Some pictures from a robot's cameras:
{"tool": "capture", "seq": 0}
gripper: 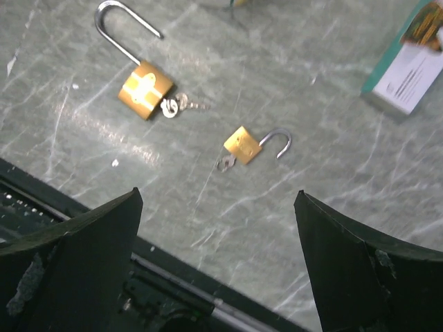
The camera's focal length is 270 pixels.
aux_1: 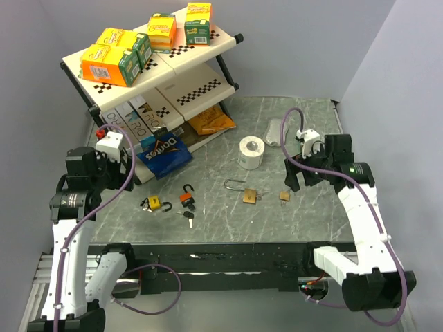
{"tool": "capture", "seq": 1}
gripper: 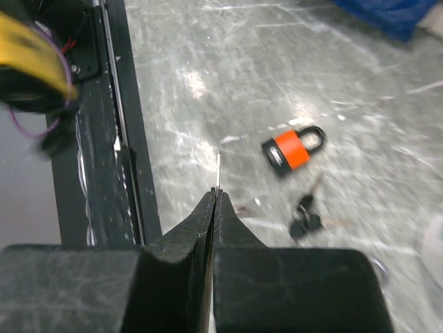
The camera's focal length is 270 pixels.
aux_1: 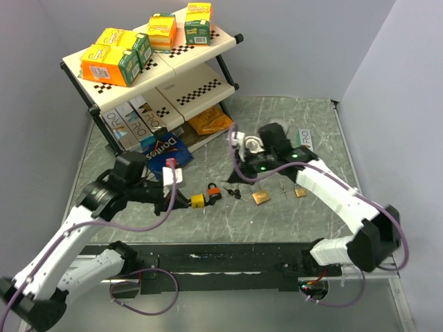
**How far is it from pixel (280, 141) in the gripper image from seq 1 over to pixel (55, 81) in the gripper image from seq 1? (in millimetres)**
232

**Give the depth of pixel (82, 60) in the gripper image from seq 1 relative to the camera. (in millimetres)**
414

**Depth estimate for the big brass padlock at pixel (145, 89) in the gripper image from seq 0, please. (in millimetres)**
315

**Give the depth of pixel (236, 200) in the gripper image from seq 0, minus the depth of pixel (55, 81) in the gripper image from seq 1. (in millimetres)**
202

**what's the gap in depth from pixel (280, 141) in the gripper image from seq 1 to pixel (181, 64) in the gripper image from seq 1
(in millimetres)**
66

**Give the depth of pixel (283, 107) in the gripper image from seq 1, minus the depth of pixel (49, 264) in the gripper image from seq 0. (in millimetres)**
269

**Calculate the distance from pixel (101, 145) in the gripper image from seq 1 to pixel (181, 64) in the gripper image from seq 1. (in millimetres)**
164

